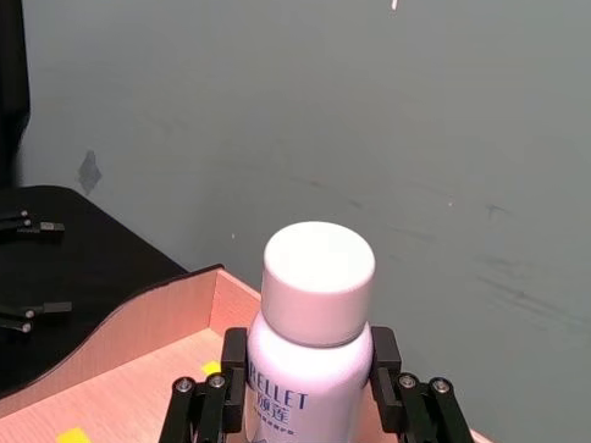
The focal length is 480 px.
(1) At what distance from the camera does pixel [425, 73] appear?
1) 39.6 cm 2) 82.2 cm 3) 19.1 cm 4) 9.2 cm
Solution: 1)
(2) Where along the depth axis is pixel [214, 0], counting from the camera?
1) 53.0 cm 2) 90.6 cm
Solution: 1)
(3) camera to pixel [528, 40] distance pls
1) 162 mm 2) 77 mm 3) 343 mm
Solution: 3)
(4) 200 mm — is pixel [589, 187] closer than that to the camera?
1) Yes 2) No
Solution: 2)
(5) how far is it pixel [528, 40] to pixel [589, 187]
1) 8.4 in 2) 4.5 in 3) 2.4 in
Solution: 2)
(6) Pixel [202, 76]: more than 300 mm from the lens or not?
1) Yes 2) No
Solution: 1)
